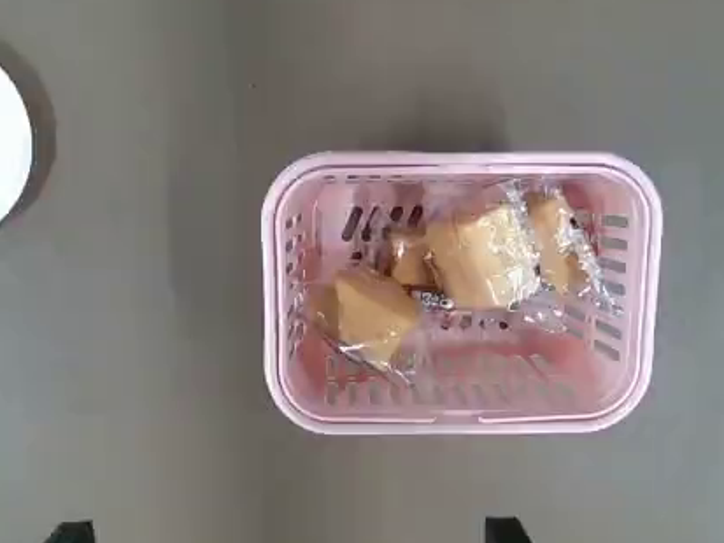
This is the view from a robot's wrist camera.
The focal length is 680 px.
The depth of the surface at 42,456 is 25.2 in.
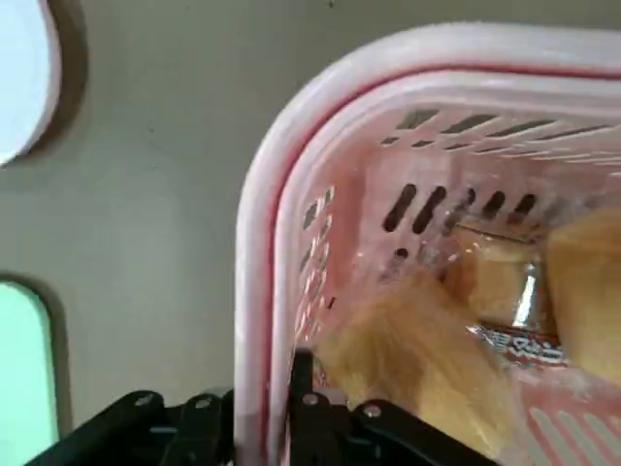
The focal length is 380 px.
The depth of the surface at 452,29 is 3.3 in.
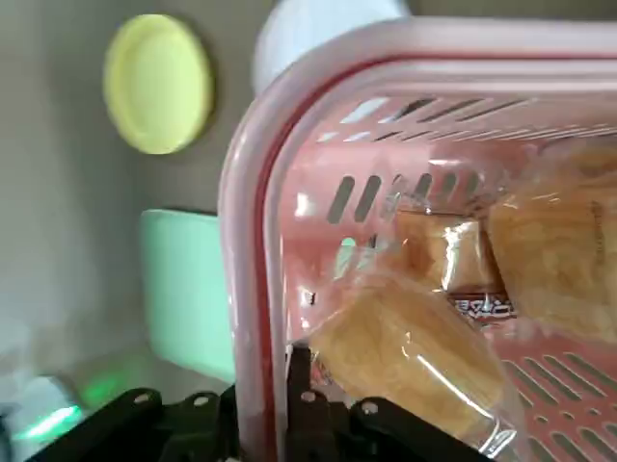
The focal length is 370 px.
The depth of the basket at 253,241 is 3.7 in.
